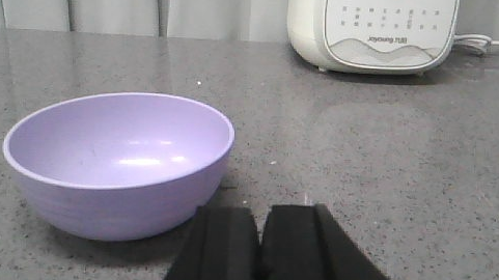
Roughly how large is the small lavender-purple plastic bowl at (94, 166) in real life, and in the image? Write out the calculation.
True size ~ 11.3 cm
Edges: (11, 166), (225, 166)
Size in the image = 225 - 11 = 214 px
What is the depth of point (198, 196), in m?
0.293
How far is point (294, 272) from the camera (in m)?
0.089
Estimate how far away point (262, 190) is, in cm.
37.3
